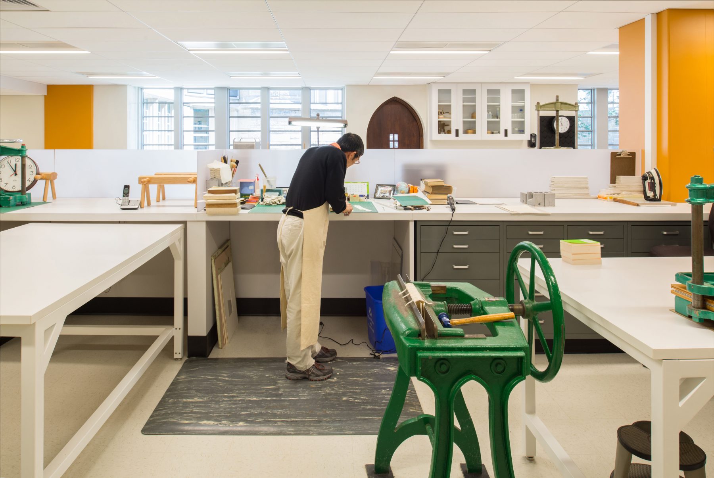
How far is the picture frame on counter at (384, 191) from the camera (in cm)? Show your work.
Edges: (374, 191), (394, 191)
Real size ≈ 16.2 cm
Size in the image = 394 - 374 = 20 px
Focal length ≈ 480 px
Distance from the camera = focal length × real size / size in the image = 480 × 16.2 / 20 = 388.8 cm
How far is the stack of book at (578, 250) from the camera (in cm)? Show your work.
Edges: (560, 252), (600, 252)
Real size ≈ 17.1 cm
Size in the image = 600 - 560 = 40 px
Distance from the camera = focal length × real size / size in the image = 480 × 17.1 / 40 = 205.2 cm
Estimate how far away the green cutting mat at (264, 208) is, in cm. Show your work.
Edges: (251, 208), (283, 209)
Real size ≈ 21.6 cm
Size in the image = √((283 - 251)² + (209 - 208)²) = 32 px
Distance from the camera = focal length × real size / size in the image = 480 × 21.6 / 32 = 324.0 cm
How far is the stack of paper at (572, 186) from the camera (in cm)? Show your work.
Edges: (549, 187), (589, 187)
Real size ≈ 32.4 cm
Size in the image = 589 - 549 = 40 px
Distance from the camera = focal length × real size / size in the image = 480 × 32.4 / 40 = 388.8 cm
